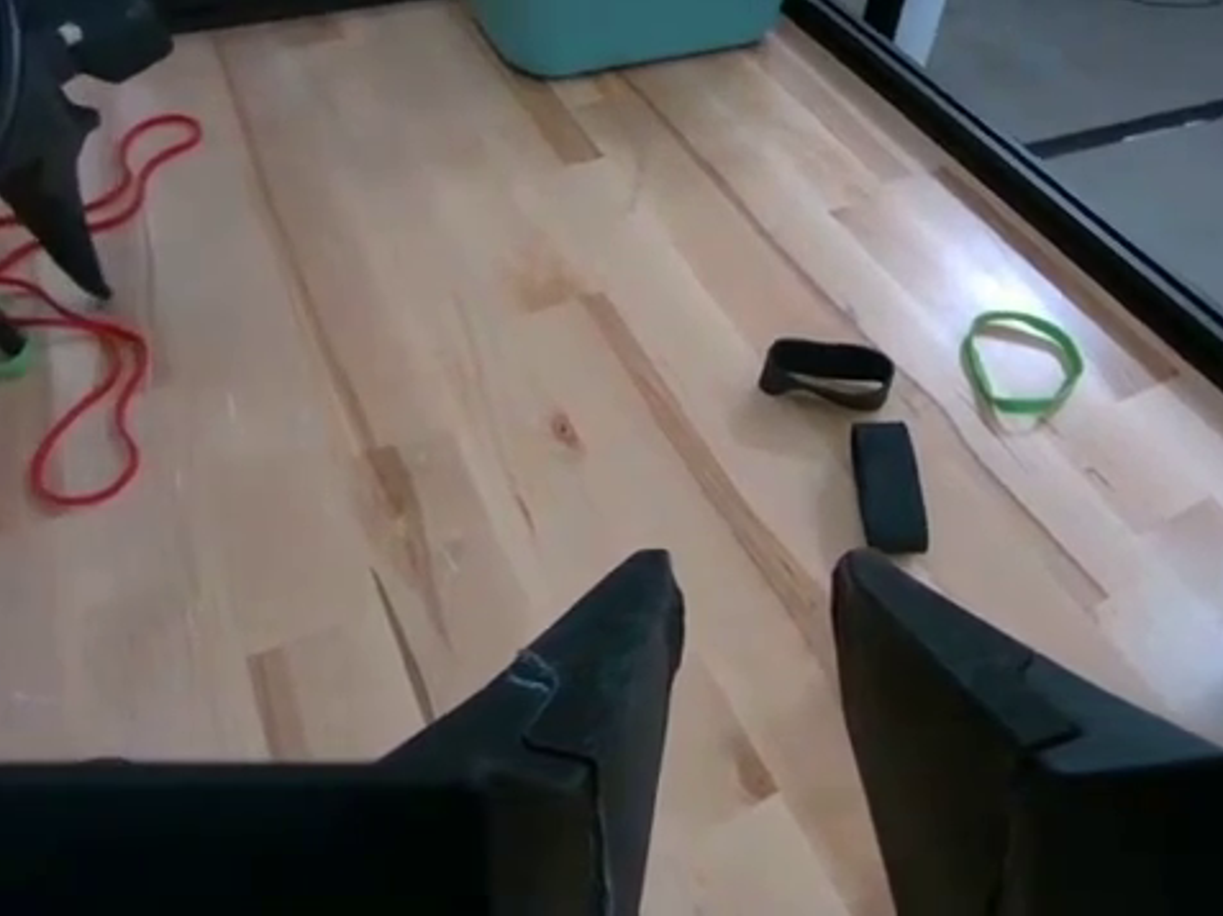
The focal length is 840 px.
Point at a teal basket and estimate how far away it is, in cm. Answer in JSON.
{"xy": [557, 32], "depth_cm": 46.1}
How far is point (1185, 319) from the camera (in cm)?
38.2
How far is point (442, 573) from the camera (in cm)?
28.7
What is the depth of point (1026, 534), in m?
0.317
